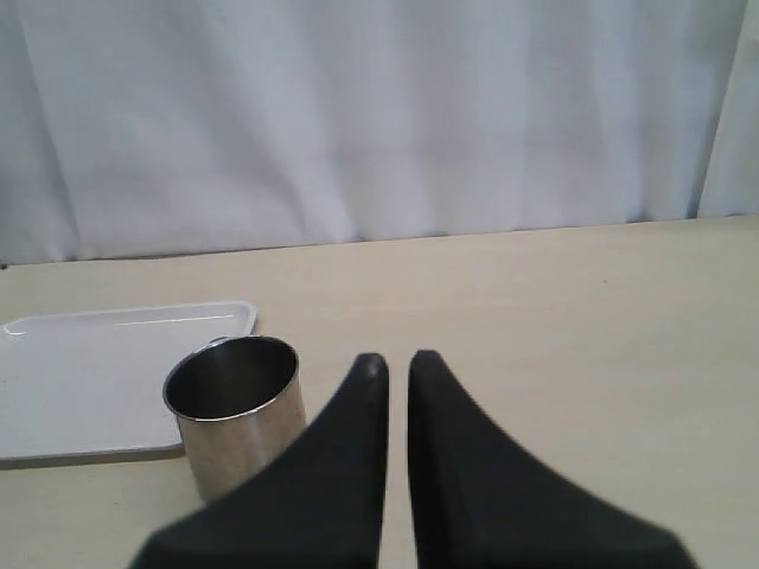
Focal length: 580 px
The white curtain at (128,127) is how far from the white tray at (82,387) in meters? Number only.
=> 0.310
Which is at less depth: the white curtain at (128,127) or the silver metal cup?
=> silver metal cup
